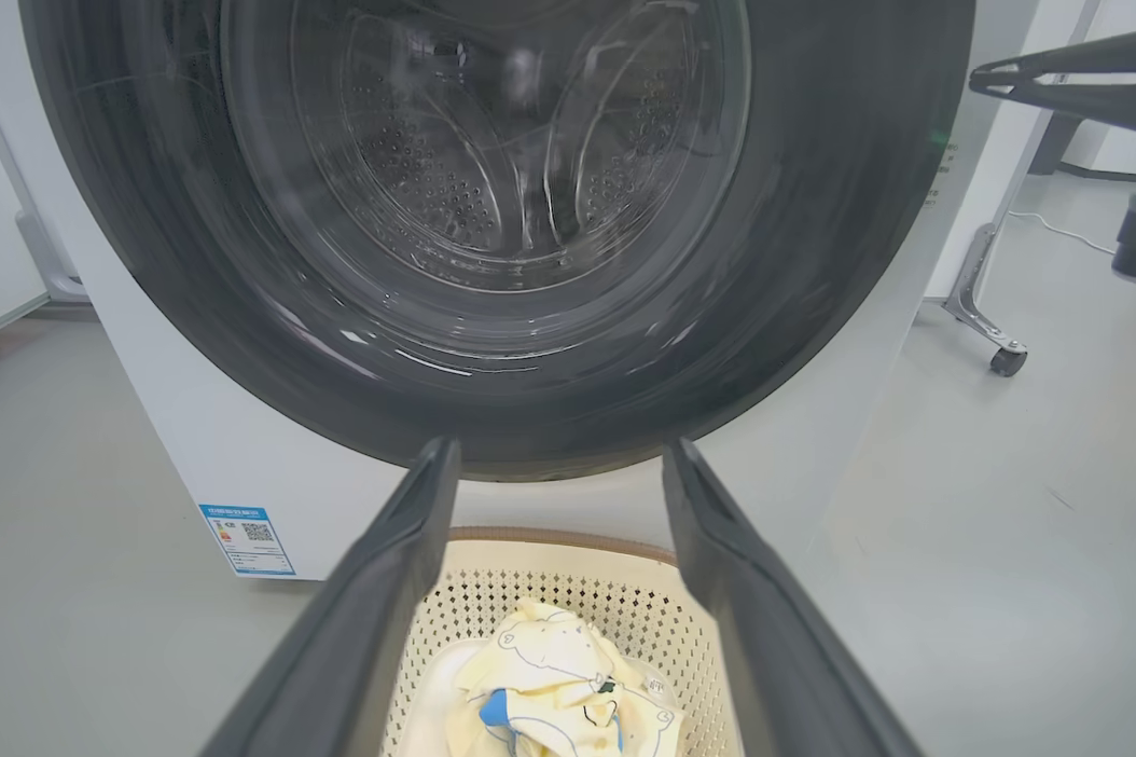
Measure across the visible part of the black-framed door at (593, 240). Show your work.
True span ≈ 45.5 cm
Opposite edges: (108, 240), (903, 240)
Span in pixels = 903 - 108 = 795 px
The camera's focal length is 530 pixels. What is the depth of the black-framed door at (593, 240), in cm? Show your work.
Distance from the camera = focal length · true span / span in pixels = 530 · 45.5 / 795 = 30.3 cm
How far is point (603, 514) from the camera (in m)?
0.474
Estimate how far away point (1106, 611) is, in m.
0.549
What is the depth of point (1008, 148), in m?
0.902
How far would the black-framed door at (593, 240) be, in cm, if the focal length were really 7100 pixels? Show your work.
Distance from the camera = focal length · true span / span in pixels = 7100 · 45.5 / 795 = 406.4 cm
